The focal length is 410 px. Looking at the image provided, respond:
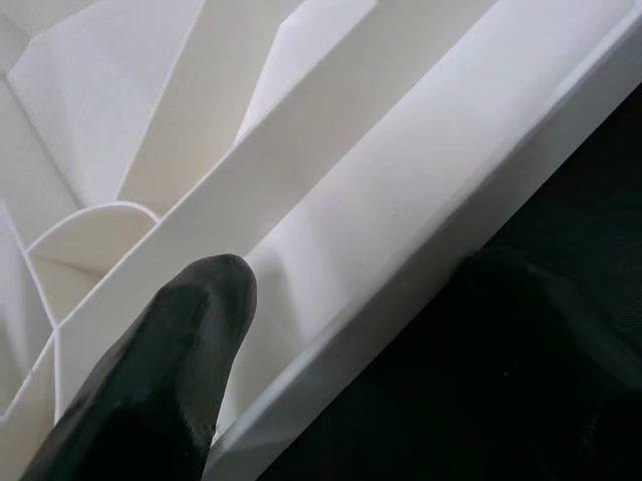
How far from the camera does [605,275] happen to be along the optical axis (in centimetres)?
9.1

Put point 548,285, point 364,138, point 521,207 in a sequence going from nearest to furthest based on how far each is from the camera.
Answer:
point 548,285 → point 521,207 → point 364,138

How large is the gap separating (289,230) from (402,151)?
4.5cm

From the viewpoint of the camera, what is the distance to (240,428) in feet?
0.237

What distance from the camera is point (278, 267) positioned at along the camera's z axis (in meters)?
0.132

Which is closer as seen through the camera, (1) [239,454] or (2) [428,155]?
(1) [239,454]

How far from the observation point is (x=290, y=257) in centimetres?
13.2

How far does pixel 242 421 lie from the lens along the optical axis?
0.241ft

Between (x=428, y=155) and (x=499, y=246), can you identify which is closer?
(x=499, y=246)

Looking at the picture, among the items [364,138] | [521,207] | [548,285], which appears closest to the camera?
[548,285]

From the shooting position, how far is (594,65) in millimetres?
77

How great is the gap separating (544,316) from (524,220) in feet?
0.139

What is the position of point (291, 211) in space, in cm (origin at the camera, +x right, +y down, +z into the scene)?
(-1.2, -1.0, 14.0)

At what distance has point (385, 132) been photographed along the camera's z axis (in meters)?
0.139

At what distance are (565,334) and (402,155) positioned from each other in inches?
3.20

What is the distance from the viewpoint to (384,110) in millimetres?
141

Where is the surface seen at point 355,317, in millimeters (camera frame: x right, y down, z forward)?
(5, 14, 77)

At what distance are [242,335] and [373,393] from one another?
39 millimetres

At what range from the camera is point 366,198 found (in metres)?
0.131

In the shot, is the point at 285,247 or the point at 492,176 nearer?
the point at 492,176

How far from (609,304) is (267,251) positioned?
0.094 m

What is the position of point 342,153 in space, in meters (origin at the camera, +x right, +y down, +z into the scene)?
(0.005, -0.030, 0.140)

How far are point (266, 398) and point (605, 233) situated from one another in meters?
0.081
